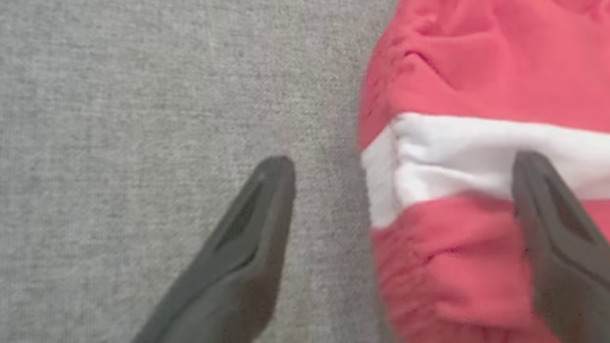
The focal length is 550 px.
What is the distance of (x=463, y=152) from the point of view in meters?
0.108

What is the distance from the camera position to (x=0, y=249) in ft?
0.361

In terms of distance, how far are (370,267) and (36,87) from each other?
8.2 centimetres

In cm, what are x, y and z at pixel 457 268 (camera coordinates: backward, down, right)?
(-10.1, 1.8, 2.8)

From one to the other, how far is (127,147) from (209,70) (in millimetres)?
28

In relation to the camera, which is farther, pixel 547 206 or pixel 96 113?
pixel 96 113

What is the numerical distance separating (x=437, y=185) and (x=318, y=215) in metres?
0.034

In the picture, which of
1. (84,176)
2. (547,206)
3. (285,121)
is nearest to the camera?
(547,206)

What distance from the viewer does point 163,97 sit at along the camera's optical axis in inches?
5.19

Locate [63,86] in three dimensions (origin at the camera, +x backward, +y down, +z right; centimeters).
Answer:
(-12.6, -1.8, -5.0)

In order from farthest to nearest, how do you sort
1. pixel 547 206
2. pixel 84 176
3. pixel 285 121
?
pixel 285 121
pixel 84 176
pixel 547 206

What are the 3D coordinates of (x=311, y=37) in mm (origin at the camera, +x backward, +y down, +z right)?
(-154, -37, 2)

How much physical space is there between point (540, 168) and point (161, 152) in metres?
0.079

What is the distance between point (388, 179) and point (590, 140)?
4.4 cm

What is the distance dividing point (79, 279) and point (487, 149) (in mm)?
81

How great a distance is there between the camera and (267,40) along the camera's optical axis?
14.9cm

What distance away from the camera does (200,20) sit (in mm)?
144

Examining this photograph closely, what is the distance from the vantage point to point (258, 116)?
0.138 metres

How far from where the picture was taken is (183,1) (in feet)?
0.477

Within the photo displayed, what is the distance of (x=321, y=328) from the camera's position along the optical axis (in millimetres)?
122

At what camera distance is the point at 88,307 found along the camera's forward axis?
11.1 centimetres

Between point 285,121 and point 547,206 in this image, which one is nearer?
point 547,206
